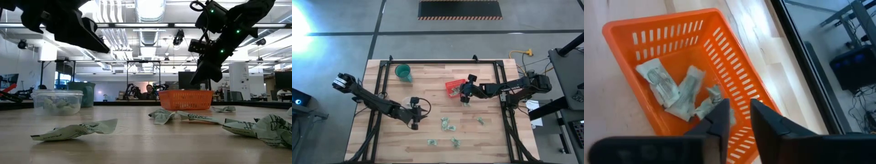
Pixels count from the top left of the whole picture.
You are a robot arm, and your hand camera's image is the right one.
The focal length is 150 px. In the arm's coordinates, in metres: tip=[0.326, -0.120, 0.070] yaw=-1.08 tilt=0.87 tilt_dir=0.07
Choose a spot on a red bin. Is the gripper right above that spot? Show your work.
Red bin: pixel (734, 73)
Where the gripper would land: (707, 121)
Gap right in the image ≈ 0.022 m
Gap up in the image ≈ 0.055 m
Image right, in the arm's axes = (cos(yaw), sin(yaw)) = (cos(-1.08), sin(-1.08)) = (0.471, -0.882)
Image up, in the arm's axes = (-sin(yaw), cos(yaw)) = (0.882, 0.471)
Move = gap right × image right + gap up × image up = 0.022 × (0.471, -0.882) + 0.055 × (0.882, 0.471) = (0.059, 0.007) m
New position = tip + move = (0.326, -0.120) + (0.059, 0.007) = (0.385, -0.113) m
Length of the move = √(0.059² + 0.007²) = 0.059 m
Lined up (within 0.02 m)? 0.059 ≥ 0.02, so no
